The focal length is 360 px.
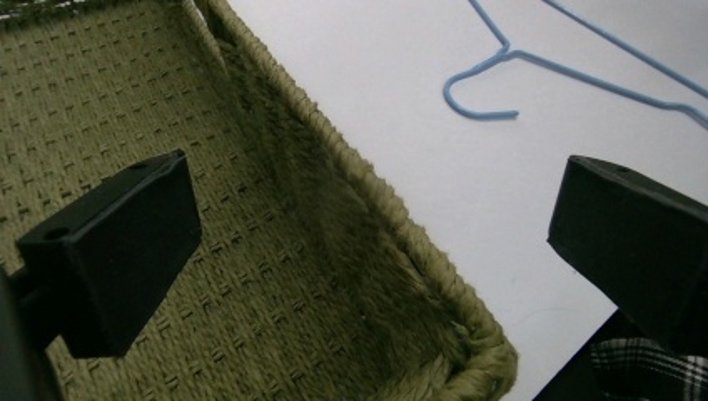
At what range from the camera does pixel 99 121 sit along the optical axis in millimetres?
242

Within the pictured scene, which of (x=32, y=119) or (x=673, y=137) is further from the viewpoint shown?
(x=673, y=137)

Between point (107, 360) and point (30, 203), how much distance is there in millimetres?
108

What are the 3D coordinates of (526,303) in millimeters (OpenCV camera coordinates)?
(97, 58, 204)

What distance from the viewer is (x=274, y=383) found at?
0.171m

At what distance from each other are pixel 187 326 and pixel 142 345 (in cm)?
2.1

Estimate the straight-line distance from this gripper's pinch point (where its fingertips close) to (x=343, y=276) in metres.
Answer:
0.087

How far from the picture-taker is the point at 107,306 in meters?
0.060

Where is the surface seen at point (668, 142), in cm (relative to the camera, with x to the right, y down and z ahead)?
(24.8, -4.6, 28.3)

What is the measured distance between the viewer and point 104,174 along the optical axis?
0.220m

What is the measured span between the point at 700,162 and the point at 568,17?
0.184 metres

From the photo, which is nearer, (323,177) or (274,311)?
(323,177)

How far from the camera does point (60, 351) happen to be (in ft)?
0.557

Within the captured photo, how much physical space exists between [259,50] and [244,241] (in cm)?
11.9

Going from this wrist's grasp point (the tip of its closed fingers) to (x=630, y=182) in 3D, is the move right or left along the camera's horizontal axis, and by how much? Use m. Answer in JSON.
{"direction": "right", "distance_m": 0.050}

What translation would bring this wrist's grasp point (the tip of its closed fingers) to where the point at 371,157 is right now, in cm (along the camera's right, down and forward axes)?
(0.7, -2.5, 13.9)

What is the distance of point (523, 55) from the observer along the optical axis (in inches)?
12.69

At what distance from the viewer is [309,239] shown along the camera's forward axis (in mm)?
211

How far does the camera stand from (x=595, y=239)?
0.258 ft

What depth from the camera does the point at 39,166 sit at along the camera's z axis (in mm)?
220

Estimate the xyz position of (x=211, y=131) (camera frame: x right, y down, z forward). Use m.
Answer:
(-0.097, -0.047, 0.245)

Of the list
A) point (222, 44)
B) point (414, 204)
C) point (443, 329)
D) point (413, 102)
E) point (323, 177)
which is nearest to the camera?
point (443, 329)

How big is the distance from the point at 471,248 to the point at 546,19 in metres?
0.277

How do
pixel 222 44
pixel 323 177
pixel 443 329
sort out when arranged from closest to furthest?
pixel 443 329 < pixel 323 177 < pixel 222 44

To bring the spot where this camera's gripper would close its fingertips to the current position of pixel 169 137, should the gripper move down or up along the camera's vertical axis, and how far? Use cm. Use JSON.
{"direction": "up", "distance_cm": 3.7}

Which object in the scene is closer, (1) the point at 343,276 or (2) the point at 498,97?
(1) the point at 343,276

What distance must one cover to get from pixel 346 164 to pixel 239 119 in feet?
0.576
